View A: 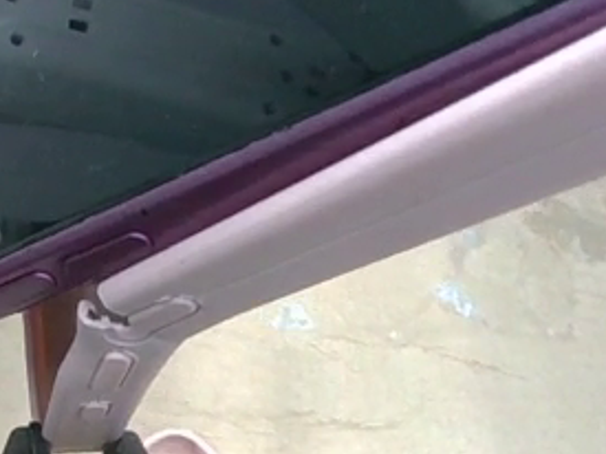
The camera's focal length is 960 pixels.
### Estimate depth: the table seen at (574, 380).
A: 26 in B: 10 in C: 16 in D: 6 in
C

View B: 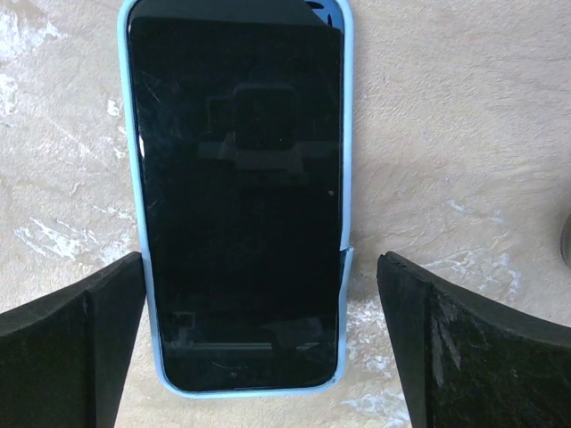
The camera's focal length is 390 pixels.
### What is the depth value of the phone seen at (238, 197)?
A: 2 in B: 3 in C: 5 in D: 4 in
C

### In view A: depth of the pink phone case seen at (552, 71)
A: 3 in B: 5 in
A

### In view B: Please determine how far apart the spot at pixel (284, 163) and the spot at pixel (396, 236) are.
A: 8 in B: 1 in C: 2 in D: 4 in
C

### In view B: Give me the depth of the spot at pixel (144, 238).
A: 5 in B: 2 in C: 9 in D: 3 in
A

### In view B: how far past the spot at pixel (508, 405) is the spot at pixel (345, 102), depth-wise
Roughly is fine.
2 in

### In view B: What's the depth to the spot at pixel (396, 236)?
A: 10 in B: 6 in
B

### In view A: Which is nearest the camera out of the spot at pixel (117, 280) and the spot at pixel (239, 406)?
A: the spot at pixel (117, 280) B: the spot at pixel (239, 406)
A

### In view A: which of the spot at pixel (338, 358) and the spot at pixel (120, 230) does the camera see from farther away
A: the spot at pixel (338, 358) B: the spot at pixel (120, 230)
A

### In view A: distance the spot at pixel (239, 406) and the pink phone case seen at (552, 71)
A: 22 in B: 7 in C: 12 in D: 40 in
C

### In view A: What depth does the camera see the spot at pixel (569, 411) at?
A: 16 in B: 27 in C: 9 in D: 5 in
A

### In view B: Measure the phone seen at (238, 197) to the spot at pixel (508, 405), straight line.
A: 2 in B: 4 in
B

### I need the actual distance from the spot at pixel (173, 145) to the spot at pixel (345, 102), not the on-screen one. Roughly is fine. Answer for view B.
2 in

